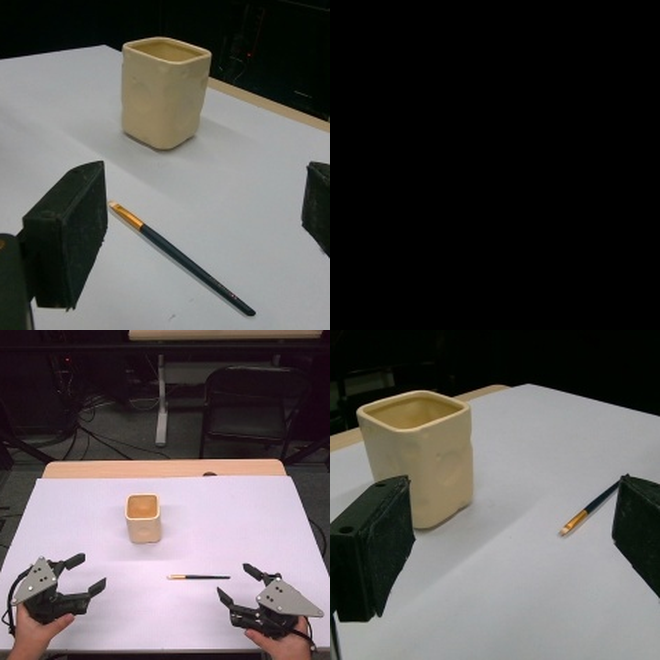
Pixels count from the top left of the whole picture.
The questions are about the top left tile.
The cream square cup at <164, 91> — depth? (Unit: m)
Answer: About 0.317 meters.
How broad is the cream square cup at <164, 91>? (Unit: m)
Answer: About 0.096 meters.
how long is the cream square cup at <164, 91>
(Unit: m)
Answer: About 0.140 meters.
